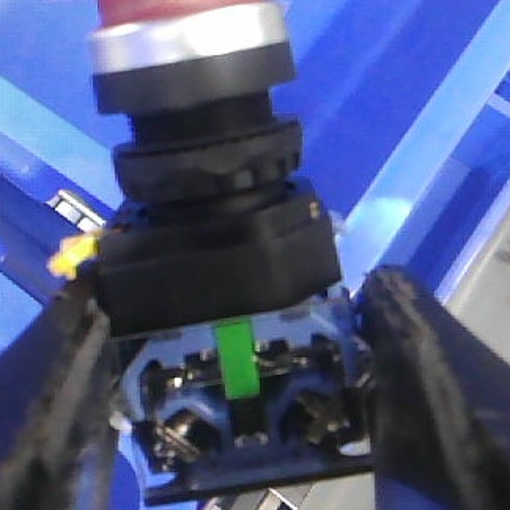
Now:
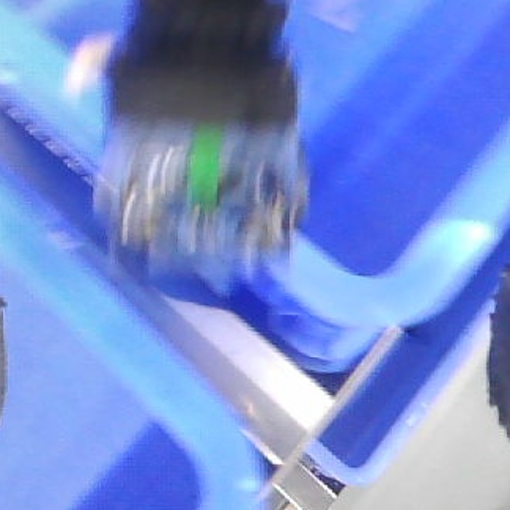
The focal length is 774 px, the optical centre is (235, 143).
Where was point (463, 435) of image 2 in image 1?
hidden
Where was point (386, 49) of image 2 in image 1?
[319, 35]
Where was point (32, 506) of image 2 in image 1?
out of view
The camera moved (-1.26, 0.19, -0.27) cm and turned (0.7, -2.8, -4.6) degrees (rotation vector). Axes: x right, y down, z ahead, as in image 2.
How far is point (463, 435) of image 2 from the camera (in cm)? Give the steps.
In image 1: hidden, so can't triangulate
Depth by eye ≈ 108.3 cm
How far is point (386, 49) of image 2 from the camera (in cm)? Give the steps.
In image 1: (319, 35)
Lens distortion: small
Corrected for the turn = (319, 35) rotated by (-0.7, 2.8, 4.6) degrees = (365, 53)
Parallax in x = 365 - 386 = -21 px
Pixels from centre = 365 - 235 = 130 px
Depth = (focal length × move right - pixels from centre × move ahead) / parallax = (774 × (-1.26) - 130 × (-0.27)) / (-21) = (-975.24 - (-35.1)) / (-21) = -940.14 / (-21) = 44.8 cm
